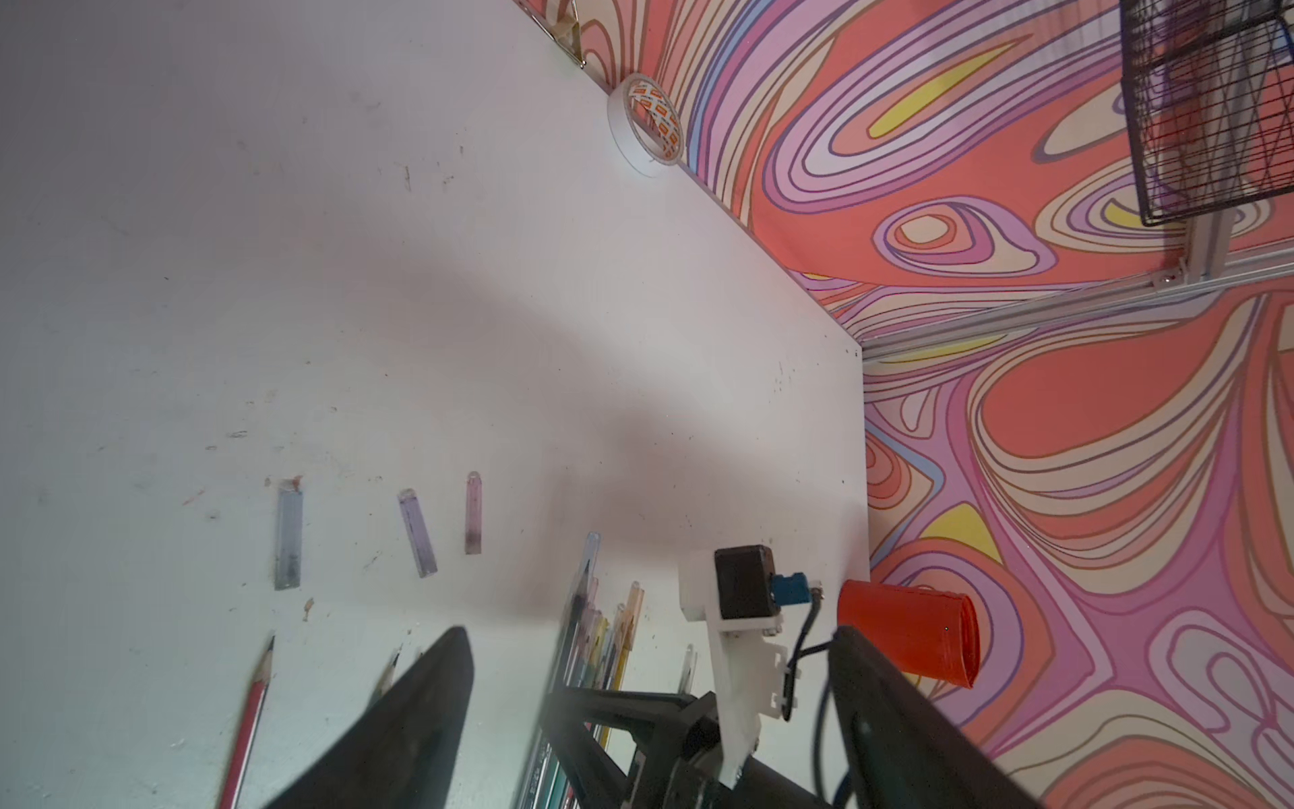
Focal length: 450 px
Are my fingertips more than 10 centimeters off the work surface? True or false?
True

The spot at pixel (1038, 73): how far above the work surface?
About 31.8 centimeters

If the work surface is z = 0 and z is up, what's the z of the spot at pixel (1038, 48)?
About 32.1 centimeters

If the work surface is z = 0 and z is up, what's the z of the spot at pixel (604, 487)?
About 0.0 centimeters

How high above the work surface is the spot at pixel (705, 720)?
About 15.9 centimeters

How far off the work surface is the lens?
About 31.3 centimeters

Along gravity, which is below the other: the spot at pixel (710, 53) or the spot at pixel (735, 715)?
The spot at pixel (710, 53)

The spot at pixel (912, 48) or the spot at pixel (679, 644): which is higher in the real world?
The spot at pixel (912, 48)

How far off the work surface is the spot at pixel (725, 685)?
About 17.0 centimeters

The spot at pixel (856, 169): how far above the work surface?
About 14.0 centimeters

